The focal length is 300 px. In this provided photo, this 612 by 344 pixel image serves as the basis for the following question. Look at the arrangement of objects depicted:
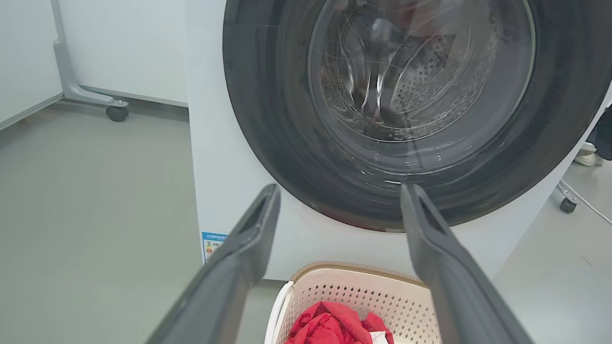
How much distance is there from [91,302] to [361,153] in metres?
0.555

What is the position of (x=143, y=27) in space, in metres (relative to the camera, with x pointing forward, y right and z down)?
(1.088, -0.547, -0.488)

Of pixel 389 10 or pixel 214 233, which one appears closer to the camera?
pixel 389 10

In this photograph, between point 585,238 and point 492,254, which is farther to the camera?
point 585,238

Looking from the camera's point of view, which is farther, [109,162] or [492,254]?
[109,162]

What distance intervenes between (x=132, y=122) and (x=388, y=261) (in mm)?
1030

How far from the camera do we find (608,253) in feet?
3.061

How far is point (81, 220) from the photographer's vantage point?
731mm

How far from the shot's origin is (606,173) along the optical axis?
153.8 cm

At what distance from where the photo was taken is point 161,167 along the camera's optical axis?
3.101 ft

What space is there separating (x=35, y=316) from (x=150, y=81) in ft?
2.902

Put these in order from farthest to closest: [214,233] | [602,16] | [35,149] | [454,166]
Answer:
[35,149]
[214,233]
[454,166]
[602,16]

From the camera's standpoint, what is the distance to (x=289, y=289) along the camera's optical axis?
1.546 ft

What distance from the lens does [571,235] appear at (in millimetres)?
984

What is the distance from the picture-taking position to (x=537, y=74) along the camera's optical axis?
1.214 ft

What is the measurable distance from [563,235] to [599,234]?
21.1 centimetres

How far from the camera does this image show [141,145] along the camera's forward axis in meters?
1.026

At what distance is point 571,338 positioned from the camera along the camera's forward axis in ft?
2.071

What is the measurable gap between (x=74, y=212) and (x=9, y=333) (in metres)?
0.302

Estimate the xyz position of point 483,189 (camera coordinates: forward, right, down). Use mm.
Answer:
(447, 277, 28)

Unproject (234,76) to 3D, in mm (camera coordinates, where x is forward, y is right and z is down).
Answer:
(379, -85, -114)

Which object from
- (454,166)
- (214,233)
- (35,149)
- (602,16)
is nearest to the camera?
(602,16)

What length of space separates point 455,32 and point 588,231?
1.187 m
